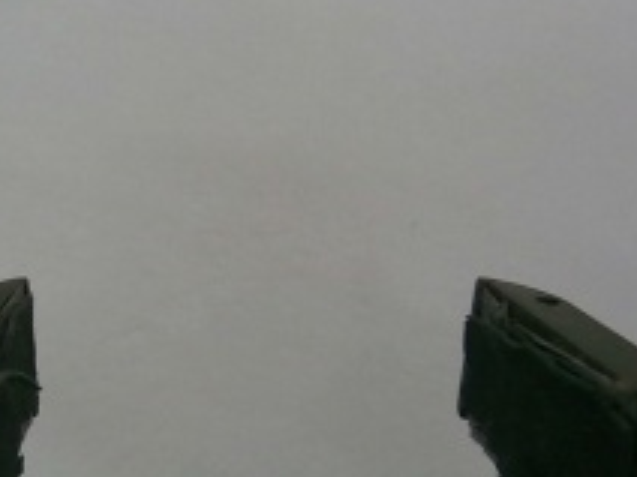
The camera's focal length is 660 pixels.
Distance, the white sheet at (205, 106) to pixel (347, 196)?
Around 6.3 centimeters.
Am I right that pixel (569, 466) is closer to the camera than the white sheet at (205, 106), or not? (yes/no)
Yes.
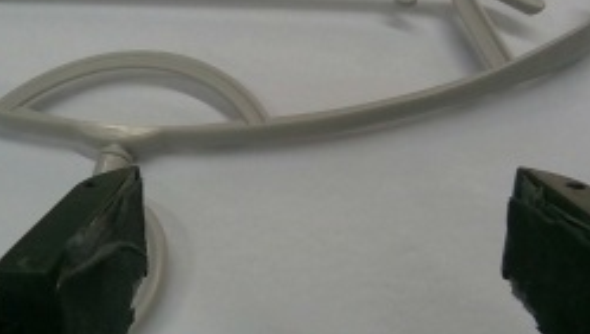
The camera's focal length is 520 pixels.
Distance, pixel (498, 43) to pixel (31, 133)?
Around 21.3 centimeters.
